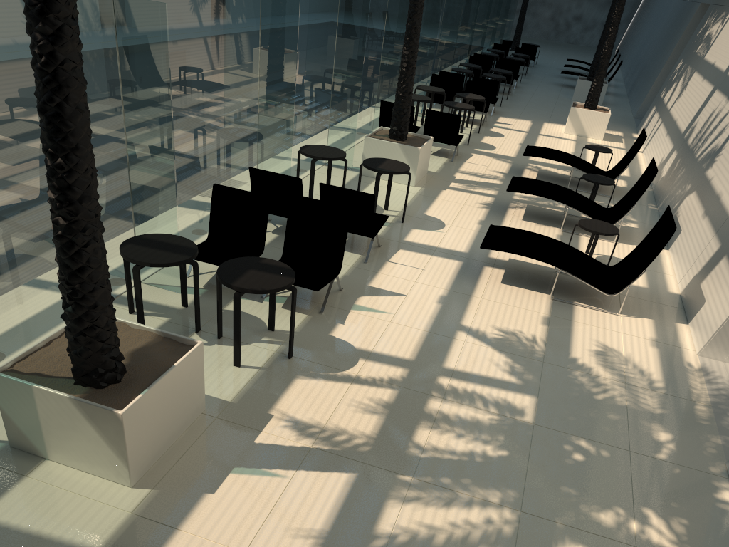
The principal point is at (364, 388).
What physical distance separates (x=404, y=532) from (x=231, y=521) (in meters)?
1.17

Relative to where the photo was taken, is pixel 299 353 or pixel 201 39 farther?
pixel 201 39

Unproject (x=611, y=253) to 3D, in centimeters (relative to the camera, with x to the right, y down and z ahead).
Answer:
(347, -190, 872)

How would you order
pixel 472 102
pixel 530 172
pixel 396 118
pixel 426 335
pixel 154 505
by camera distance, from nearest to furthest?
pixel 154 505 < pixel 426 335 < pixel 396 118 < pixel 530 172 < pixel 472 102

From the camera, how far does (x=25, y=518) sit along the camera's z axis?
393cm

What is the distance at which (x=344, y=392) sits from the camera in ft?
18.0

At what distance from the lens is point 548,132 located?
16.1m

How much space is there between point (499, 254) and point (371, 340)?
326 cm

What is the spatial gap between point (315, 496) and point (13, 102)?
362cm

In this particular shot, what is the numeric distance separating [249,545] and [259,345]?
2432 mm

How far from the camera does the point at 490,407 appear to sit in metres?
5.57

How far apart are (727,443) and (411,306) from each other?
3.39m

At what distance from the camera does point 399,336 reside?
21.0ft

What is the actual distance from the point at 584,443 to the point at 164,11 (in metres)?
5.03

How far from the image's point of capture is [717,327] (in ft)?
21.9

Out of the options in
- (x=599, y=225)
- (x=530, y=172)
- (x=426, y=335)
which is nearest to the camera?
(x=426, y=335)

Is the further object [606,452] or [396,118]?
[396,118]

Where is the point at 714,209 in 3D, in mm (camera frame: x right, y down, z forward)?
(4806, -2471, 8525)

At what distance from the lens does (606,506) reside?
468 cm

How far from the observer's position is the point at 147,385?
4.19 metres

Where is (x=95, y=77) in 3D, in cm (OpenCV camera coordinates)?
(-228, -264, 525)

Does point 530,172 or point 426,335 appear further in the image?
point 530,172

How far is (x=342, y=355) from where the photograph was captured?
5.98 meters
